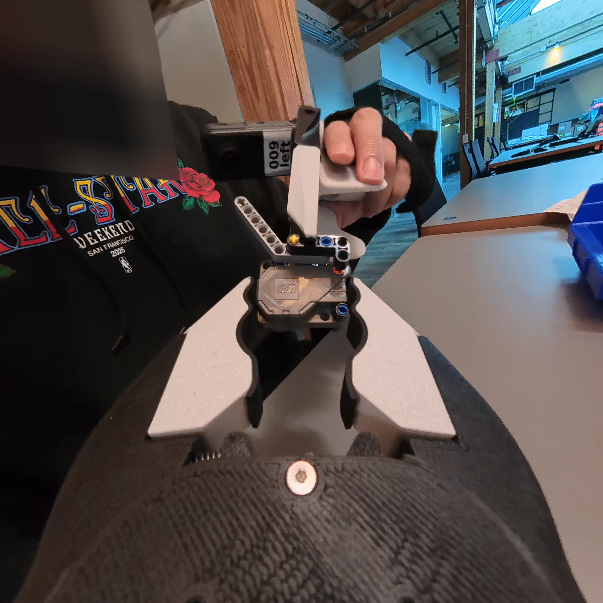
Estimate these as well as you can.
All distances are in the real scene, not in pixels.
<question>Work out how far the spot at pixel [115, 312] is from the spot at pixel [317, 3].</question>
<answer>532.9 centimetres.</answer>
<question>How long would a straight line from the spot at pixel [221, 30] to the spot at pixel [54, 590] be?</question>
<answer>108.1 centimetres.</answer>
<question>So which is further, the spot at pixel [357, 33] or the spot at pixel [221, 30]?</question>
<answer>The spot at pixel [357, 33].</answer>
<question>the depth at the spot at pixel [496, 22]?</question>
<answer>424.5 centimetres.</answer>
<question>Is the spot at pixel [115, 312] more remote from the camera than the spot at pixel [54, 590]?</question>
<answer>Yes.</answer>
